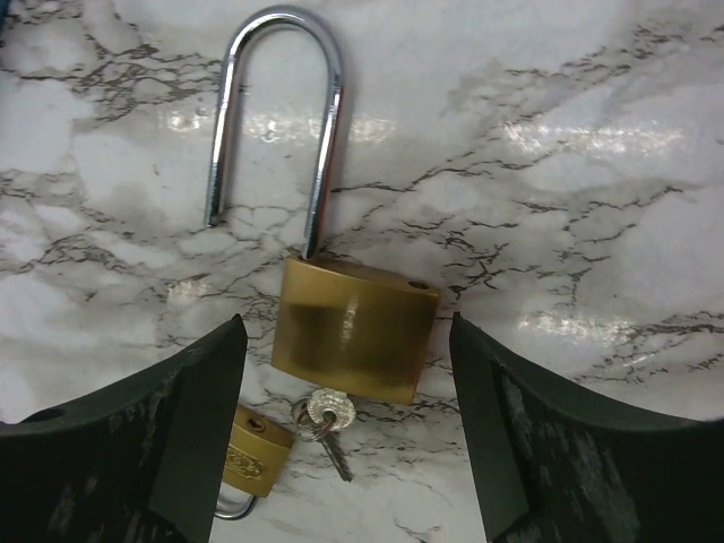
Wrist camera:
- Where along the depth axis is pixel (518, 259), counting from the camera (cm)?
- 16 cm
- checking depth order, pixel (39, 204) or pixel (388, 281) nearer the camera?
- Pixel (388, 281)
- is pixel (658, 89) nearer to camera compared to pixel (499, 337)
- Yes
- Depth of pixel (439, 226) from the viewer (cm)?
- 16 cm
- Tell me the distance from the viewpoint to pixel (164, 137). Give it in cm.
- 17 cm
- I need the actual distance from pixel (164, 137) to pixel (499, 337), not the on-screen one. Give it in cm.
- 15 cm
